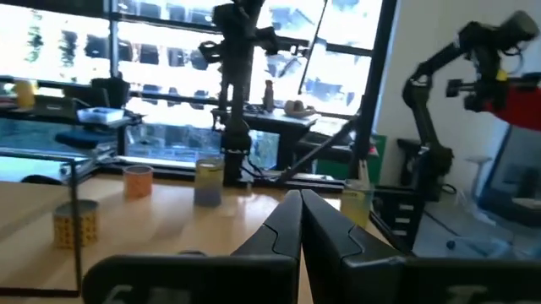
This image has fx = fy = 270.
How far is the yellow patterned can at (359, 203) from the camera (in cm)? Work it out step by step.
Physical span ≈ 6.7 cm
Endpoints: (341, 199), (371, 206)
Span in pixels = √((371 − 341)² + (206 − 199)²) = 31 px
Depth = focal length × physical span / span in pixels = 270 × 6.7 / 31 = 58.4 cm
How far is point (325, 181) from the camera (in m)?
0.86
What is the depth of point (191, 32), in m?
3.22
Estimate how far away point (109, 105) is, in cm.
231.1
